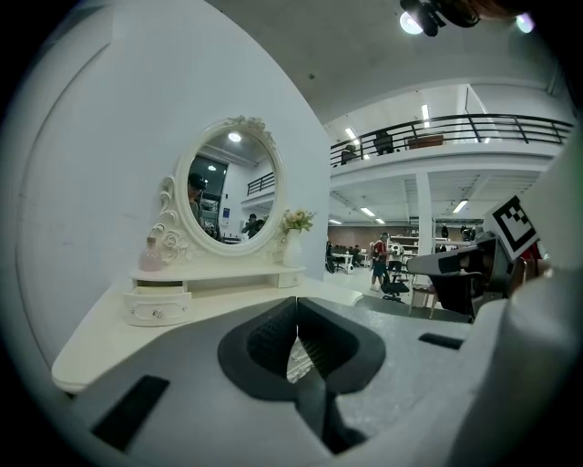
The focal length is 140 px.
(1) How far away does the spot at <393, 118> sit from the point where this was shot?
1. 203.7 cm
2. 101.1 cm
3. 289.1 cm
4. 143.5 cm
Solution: 3
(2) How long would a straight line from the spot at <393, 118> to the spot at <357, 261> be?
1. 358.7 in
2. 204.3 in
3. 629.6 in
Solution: 2
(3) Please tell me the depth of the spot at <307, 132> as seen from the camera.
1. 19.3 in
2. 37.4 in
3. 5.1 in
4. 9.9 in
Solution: 2
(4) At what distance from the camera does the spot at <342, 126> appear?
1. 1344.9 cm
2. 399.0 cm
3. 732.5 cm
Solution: 2
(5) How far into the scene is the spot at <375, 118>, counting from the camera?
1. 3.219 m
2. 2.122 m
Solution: 1
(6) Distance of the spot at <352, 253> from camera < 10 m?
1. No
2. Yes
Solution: 2
